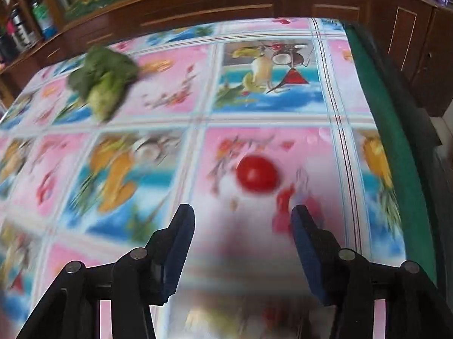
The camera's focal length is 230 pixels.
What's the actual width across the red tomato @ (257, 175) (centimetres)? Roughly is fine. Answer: 3
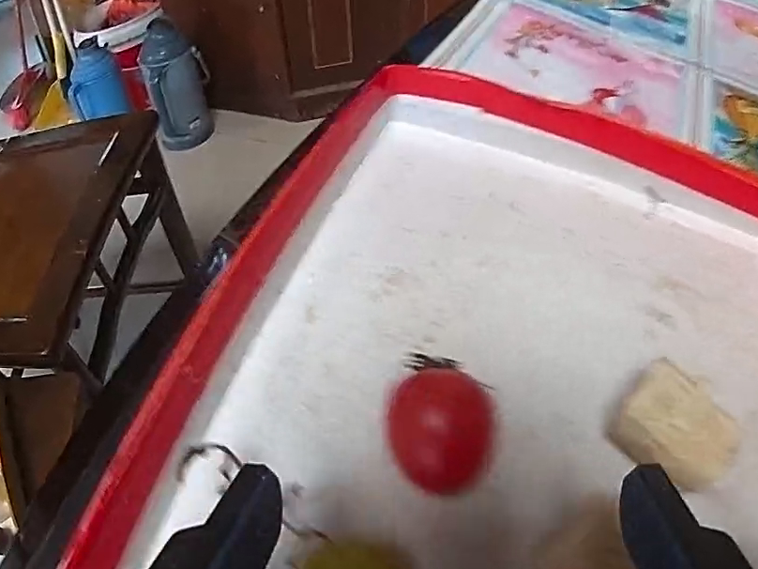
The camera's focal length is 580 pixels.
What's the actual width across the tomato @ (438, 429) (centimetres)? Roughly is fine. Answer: 3
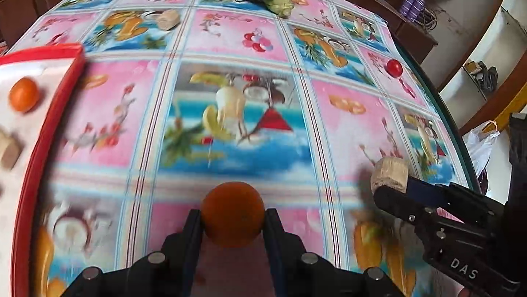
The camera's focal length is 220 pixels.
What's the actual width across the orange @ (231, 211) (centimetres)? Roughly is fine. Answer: 3
